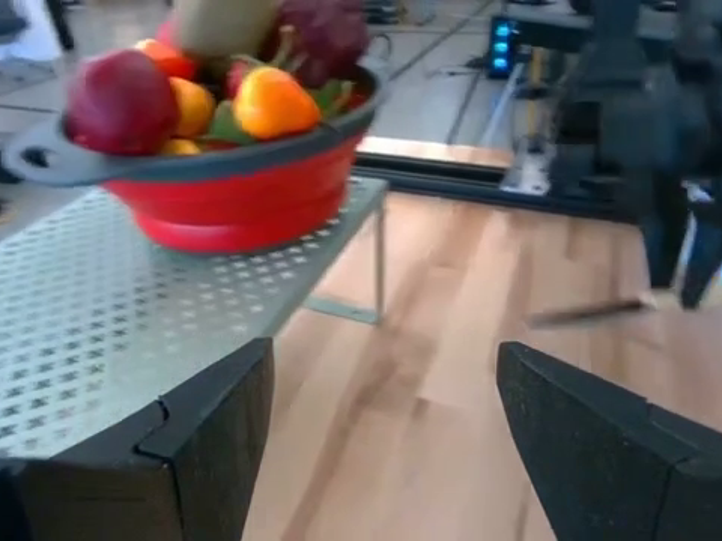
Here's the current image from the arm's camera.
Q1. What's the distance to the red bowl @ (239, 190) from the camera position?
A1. The depth is 235 millimetres.

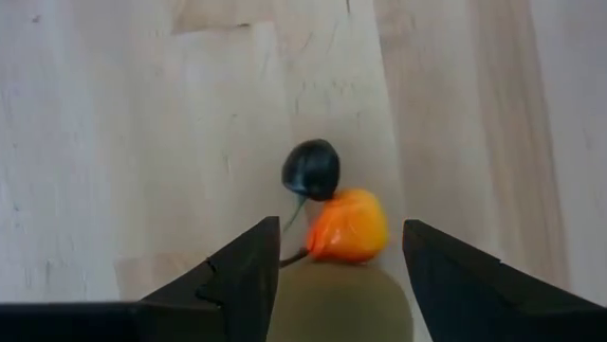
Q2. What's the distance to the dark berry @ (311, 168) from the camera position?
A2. The depth is 135 millimetres.

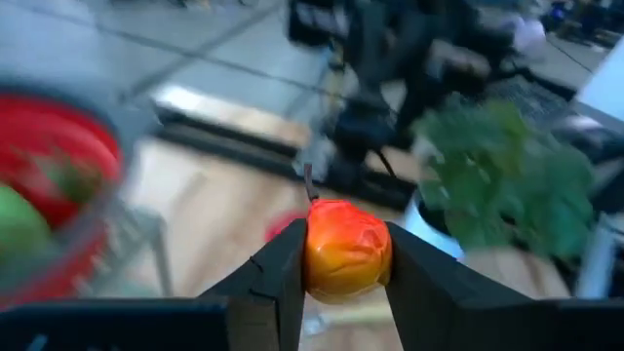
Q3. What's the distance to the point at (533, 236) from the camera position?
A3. The depth is 294 millimetres.

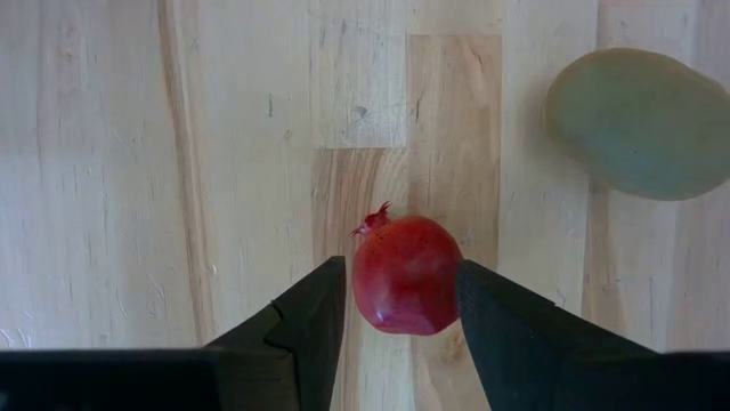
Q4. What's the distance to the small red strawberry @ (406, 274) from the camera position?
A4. The depth is 130 millimetres.

